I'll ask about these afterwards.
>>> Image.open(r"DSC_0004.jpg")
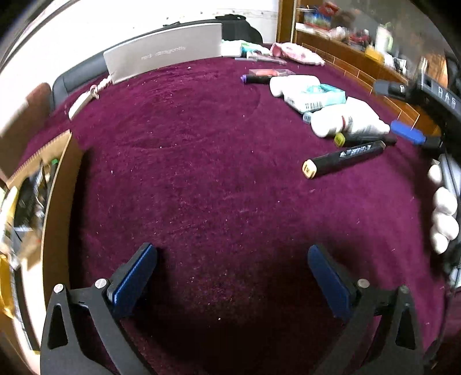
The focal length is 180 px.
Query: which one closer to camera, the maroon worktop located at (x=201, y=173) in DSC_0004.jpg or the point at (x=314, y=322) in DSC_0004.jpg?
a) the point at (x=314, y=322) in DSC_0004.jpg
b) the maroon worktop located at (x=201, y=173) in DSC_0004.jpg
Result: a
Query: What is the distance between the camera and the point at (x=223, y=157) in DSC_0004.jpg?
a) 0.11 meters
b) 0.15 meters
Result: b
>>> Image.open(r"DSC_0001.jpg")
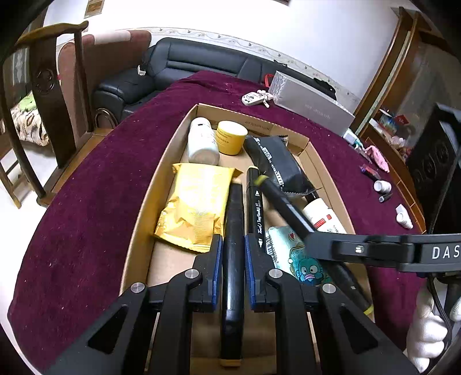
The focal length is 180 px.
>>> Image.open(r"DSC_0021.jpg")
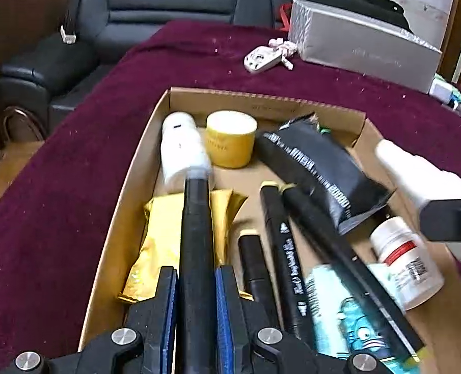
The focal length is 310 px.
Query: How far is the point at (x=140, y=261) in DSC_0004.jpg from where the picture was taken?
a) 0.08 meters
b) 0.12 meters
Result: a
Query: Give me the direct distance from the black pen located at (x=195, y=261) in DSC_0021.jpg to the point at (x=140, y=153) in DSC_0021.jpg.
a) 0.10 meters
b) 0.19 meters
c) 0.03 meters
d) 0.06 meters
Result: a
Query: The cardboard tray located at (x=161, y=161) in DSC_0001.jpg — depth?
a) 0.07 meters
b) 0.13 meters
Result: b
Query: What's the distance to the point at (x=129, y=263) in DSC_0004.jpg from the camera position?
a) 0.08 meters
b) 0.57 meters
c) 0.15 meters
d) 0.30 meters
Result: a
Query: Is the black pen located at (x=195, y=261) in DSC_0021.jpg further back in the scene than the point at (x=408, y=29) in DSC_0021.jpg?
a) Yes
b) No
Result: b
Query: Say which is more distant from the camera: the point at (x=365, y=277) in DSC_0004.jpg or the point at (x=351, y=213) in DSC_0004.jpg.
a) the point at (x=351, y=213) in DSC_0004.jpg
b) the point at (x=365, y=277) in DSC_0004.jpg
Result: a
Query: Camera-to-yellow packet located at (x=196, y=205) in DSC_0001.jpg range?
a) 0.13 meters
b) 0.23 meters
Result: a
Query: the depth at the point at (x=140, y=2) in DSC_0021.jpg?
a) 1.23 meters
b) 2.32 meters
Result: a
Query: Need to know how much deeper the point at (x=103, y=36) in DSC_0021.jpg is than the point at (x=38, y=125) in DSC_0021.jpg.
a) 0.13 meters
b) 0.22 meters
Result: b
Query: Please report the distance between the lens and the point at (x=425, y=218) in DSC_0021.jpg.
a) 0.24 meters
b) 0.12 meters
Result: b
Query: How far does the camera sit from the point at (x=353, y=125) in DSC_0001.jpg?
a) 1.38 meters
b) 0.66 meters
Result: a
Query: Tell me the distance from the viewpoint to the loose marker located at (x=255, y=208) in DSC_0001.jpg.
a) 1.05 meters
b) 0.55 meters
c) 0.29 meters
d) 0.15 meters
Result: d
